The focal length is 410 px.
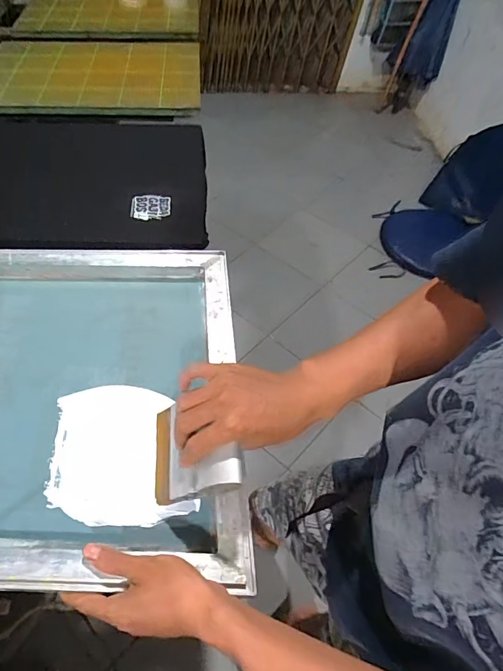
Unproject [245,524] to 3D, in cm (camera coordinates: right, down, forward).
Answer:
(-1.4, 19.8, 43.0)

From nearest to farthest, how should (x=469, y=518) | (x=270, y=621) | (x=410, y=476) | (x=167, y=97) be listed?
(x=469, y=518) → (x=270, y=621) → (x=410, y=476) → (x=167, y=97)

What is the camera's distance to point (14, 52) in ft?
3.44

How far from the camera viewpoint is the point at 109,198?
100.8 centimetres

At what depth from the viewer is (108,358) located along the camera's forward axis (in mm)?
534

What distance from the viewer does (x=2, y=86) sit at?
947 mm

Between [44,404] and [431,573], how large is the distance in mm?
426

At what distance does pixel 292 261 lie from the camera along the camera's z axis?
204.5 centimetres

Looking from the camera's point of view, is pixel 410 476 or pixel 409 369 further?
pixel 409 369

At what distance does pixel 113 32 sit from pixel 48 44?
0.22 metres

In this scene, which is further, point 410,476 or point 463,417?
point 410,476

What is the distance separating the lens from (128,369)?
531 mm

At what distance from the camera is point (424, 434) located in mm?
368

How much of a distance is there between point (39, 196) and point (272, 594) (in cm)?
131.5

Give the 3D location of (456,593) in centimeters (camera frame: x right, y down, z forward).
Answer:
(11.9, 16.0, 28.6)

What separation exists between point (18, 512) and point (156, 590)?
183mm

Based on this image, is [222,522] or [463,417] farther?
[222,522]

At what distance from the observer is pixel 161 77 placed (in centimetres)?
109.5

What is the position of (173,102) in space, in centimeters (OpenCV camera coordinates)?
(-22.9, -63.1, 109.3)

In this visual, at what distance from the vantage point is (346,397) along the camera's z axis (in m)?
0.41

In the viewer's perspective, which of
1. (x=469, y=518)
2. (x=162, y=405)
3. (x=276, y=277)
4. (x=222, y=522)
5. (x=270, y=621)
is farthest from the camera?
(x=276, y=277)

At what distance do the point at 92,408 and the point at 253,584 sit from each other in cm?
26.5

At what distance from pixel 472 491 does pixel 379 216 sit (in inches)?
88.27
